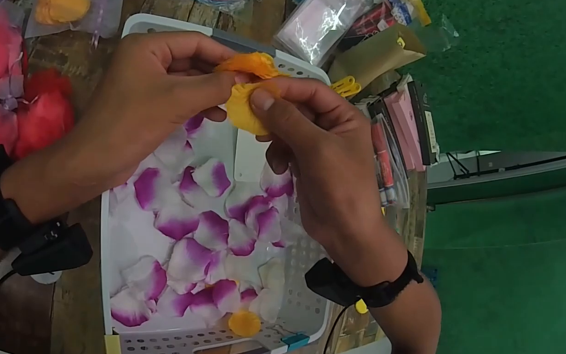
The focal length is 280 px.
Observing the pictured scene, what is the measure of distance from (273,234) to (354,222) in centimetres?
18.9

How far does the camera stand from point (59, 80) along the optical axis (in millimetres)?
198

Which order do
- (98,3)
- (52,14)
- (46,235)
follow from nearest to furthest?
(46,235) < (52,14) < (98,3)

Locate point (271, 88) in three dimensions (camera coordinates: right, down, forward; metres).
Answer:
(-0.006, -0.062, 0.192)

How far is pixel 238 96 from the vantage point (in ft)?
0.605

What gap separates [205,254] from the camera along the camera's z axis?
0.289m

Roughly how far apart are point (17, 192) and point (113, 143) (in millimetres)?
73

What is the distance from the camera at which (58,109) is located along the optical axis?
19.0cm

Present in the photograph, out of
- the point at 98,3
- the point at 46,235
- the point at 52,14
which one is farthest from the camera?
the point at 98,3

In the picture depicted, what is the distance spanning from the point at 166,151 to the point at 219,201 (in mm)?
85

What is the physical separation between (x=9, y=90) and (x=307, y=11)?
442 millimetres

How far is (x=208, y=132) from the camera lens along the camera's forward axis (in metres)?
0.323

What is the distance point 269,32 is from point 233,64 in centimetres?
28.7

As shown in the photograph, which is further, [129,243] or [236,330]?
[236,330]

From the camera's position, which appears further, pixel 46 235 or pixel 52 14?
pixel 52 14

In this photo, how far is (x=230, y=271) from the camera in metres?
0.316

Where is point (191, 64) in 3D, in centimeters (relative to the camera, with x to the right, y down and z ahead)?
(-6.7, -8.6, 19.5)

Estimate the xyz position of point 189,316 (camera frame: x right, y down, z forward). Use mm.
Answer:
(-100, 165, 288)

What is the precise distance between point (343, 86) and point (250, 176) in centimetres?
16.2

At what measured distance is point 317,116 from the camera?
22.1cm

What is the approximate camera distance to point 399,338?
27.6cm

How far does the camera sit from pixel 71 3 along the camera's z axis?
20.4cm
